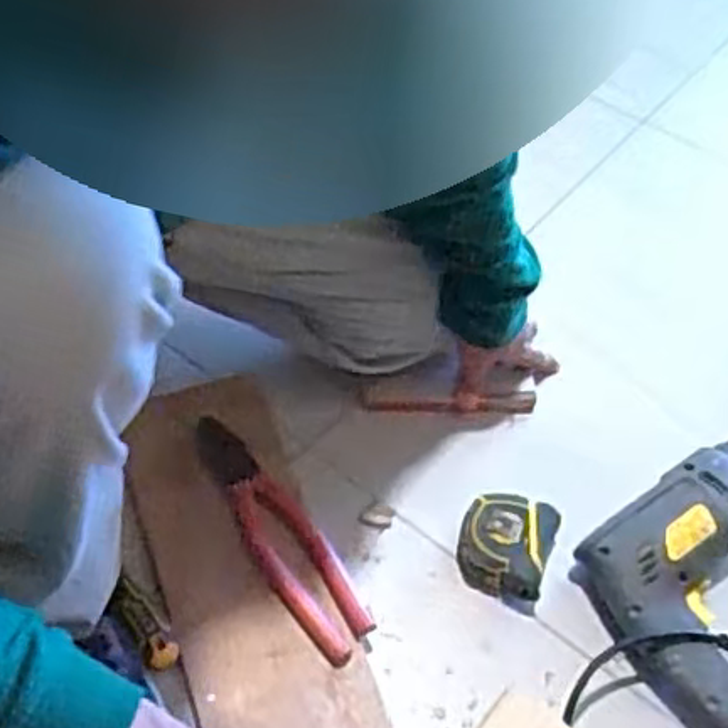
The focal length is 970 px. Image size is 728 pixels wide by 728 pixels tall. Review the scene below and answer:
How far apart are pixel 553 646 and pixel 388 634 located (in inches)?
4.86

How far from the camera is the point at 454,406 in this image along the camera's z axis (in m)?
0.885

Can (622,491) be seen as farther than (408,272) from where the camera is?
Yes

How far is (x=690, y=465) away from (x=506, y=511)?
0.149m

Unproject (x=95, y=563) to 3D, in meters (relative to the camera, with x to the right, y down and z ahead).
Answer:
(-0.157, 0.116, 0.554)

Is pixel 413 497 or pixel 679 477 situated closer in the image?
pixel 679 477

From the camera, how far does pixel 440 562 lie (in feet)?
2.607

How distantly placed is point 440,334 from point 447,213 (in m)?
0.121

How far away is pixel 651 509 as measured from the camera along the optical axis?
78.1 centimetres

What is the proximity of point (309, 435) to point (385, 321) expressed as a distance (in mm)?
139

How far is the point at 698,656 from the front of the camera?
72.8 centimetres

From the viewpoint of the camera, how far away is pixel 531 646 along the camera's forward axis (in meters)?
0.760

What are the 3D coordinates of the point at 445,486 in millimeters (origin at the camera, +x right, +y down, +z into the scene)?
(70, 108, 888)

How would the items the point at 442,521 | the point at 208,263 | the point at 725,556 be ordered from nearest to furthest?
the point at 208,263
the point at 725,556
the point at 442,521

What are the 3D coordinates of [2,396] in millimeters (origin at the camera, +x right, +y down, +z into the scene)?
(-147, 13, 380)

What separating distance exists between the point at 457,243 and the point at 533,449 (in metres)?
0.250

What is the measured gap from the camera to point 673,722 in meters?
0.735

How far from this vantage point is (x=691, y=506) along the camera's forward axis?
2.559 ft

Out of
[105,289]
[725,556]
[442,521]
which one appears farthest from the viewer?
[442,521]

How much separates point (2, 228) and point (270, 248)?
38.4cm

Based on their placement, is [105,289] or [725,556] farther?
[725,556]

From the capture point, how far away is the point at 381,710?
2.256 ft

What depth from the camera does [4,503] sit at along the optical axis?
1.480 ft
